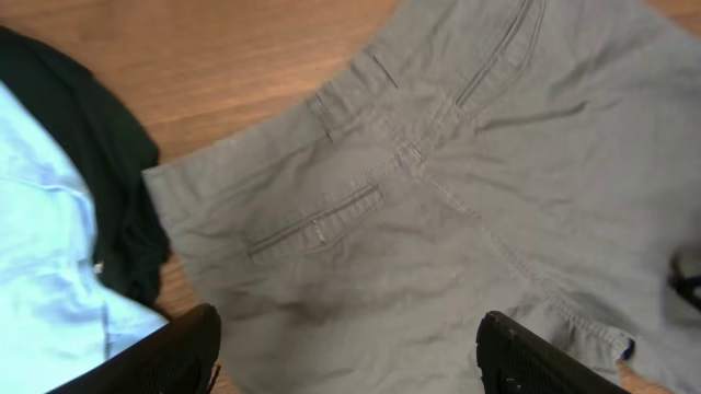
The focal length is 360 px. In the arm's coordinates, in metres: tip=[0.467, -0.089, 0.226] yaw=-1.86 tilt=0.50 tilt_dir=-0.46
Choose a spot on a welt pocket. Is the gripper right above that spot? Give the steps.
Welt pocket: pixel (318, 223)
Where the gripper would land: (327, 243)
Offset right in the image: about -0.009 m
Offset up in the image: about 0.018 m
Image right, in the arm's axes = (cos(yaw), sin(yaw)) = (cos(-1.86), sin(-1.86)) = (-0.285, -0.958)
Image up, in the arm's axes = (-sin(yaw), cos(yaw)) = (0.958, -0.285)
Move = offset right * image right + offset up * image up = -0.009 * (-0.285, -0.958) + 0.018 * (0.958, -0.285) = (0.020, 0.003) m
New position = tip + move = (0.467, -0.089) + (0.020, 0.003) = (0.487, -0.086) m
Distance to move = sqrt(0.020^2 + 0.003^2) = 0.02022 m
Lined up (within 0.02 m)? 0.02022 >= 0.02, so no
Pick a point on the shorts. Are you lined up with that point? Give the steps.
Shorts: pixel (439, 219)
Where the gripper would land: (327, 243)
Offset right in the image: about 0.106 m
Offset up in the image: about 0.022 m
Image right, in the arm's axes = (cos(yaw), sin(yaw)) = (cos(-1.86), sin(-1.86)) = (-0.285, -0.958)
Image up, in the arm's axes = (-sin(yaw), cos(yaw)) = (0.958, -0.285)
Move = offset right * image right + offset up * image up = 0.106 * (-0.285, -0.958) + 0.022 * (0.958, -0.285) = (-0.009, -0.108) m
New position = tip + move = (0.467, -0.089) + (-0.009, -0.108) = (0.458, -0.197) m
Distance to move = sqrt((-0.009)^2 + (-0.108)^2) = 0.108 m
Lined up (within 0.02 m)? 0.108 >= 0.02, so no
